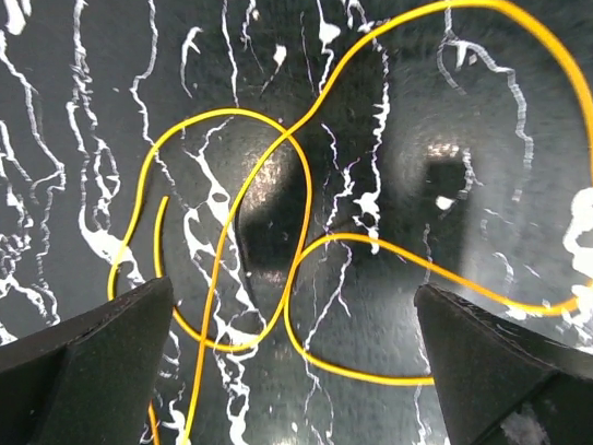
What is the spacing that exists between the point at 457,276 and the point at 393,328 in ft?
0.12

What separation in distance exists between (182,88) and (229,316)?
10.7cm

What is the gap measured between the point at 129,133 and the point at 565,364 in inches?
7.27

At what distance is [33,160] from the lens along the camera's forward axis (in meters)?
0.21

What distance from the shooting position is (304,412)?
0.686 ft

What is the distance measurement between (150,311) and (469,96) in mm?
140

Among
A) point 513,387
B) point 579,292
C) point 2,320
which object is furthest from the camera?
point 2,320

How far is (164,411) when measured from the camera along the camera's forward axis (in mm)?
224

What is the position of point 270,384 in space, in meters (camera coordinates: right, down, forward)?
(-0.013, 0.081, 0.209)

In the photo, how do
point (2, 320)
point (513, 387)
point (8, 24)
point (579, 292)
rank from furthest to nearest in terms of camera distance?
1. point (2, 320)
2. point (8, 24)
3. point (579, 292)
4. point (513, 387)

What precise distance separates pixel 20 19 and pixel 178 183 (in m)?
0.10

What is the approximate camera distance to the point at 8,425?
0.216ft

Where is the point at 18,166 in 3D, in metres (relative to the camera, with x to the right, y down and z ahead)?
(-0.136, -0.027, 0.209)

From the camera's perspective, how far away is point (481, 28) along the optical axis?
0.528 feet

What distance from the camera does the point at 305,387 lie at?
206 mm

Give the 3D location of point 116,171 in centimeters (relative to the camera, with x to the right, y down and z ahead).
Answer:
(-8.4, -2.4, 20.0)

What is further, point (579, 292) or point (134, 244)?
point (134, 244)

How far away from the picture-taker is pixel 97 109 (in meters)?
0.20

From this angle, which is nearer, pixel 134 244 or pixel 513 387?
pixel 513 387

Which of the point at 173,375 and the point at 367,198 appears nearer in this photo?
the point at 367,198

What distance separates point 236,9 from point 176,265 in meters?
0.12

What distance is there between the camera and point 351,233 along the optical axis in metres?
0.19

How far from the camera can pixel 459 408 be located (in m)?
0.11
